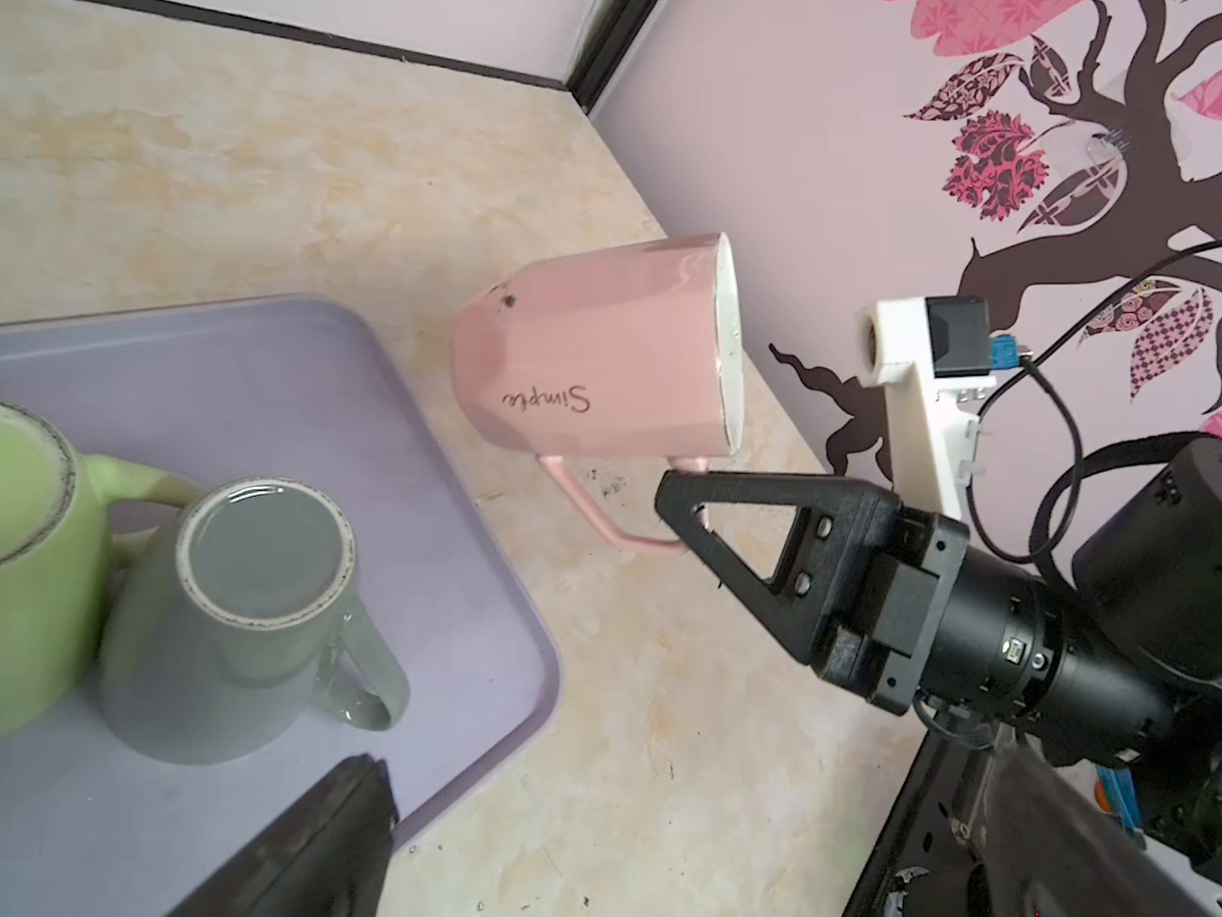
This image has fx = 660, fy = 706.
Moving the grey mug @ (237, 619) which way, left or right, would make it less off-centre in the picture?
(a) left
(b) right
b
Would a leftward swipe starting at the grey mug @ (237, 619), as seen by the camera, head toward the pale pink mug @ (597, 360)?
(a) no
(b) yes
a
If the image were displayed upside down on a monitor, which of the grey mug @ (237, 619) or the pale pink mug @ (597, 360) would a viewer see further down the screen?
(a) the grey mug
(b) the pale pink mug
b
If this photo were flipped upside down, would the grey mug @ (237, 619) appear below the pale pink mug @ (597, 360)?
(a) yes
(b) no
b
